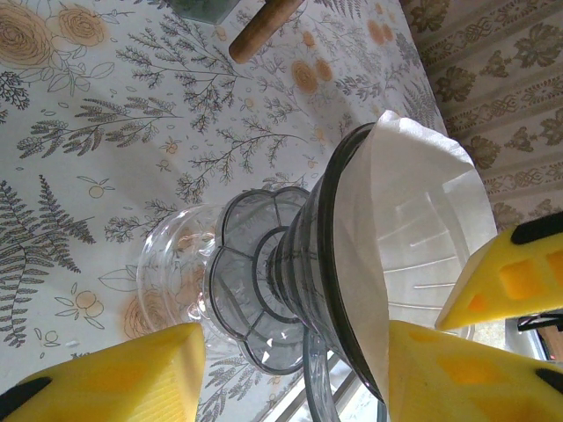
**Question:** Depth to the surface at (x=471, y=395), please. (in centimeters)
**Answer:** 5.7 cm, roughly.

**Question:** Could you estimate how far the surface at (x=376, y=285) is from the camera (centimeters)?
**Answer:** Approximately 9.2 cm.

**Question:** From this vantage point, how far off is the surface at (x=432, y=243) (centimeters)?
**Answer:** Depth: 16.4 cm.

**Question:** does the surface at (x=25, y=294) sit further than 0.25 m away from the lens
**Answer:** No.

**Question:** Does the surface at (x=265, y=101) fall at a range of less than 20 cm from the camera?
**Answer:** No.

